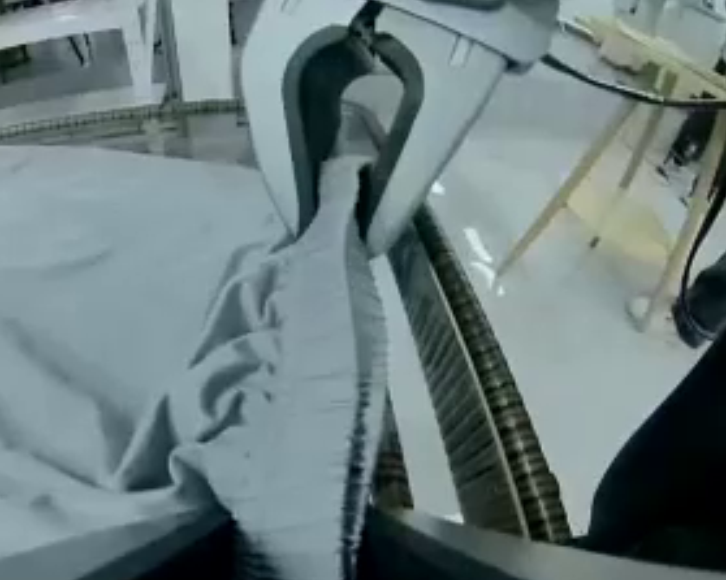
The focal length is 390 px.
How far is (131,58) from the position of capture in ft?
3.36

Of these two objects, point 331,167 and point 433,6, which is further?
point 331,167

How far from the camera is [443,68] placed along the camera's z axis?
0.424 feet

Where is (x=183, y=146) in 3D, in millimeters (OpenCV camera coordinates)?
(-144, -121, 293)

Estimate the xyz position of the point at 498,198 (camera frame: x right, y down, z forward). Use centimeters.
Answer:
(56.5, -37.7, 162.3)

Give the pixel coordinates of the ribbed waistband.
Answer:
(318, 440)

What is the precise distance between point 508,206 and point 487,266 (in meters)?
0.41

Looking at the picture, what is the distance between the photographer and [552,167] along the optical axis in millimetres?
1899

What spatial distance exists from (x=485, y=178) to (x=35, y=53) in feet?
8.27

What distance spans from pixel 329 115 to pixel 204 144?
0.17 m

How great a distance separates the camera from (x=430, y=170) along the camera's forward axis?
142 mm

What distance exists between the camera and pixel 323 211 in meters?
0.15

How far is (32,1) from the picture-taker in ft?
4.03

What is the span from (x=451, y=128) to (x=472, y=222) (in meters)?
1.42

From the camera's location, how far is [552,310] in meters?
1.26

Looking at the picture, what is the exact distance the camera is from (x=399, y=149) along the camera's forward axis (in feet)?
0.47

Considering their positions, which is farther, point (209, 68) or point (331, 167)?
point (209, 68)

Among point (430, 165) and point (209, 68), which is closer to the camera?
point (430, 165)
